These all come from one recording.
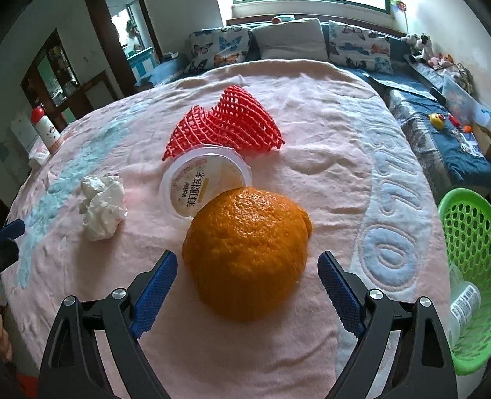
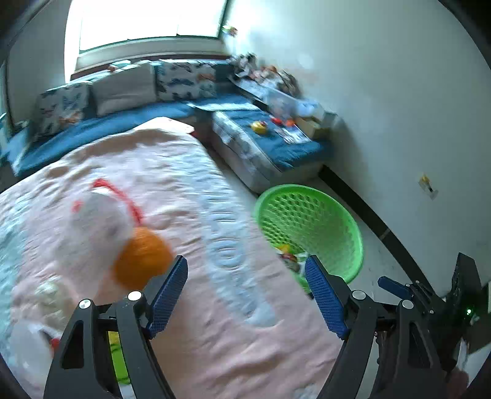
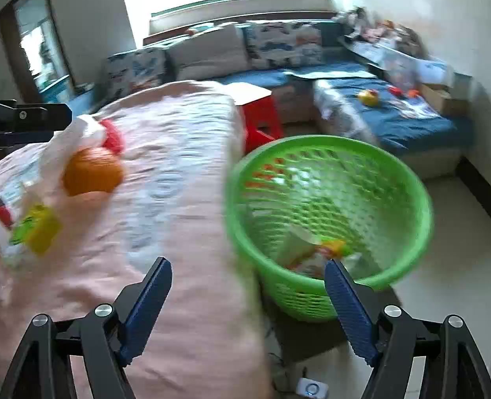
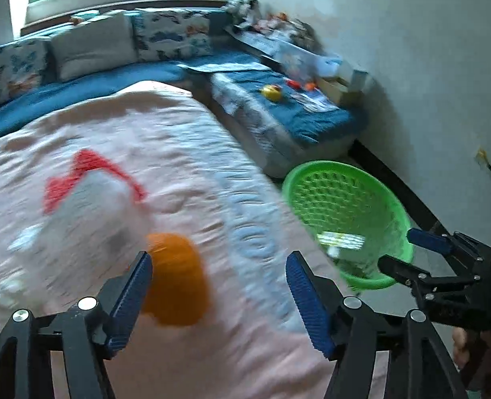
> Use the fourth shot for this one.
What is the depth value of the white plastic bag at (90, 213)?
18.0cm.
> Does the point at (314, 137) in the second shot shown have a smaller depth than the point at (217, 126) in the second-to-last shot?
Nope.
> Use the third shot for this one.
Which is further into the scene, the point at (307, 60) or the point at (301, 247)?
The point at (307, 60).
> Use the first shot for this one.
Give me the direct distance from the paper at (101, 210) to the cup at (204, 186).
10.4cm.
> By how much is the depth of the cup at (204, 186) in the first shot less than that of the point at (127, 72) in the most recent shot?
117.4cm.
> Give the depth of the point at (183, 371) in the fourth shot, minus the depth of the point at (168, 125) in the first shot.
-10.2cm.
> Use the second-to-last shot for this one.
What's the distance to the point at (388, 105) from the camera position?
101.0cm.
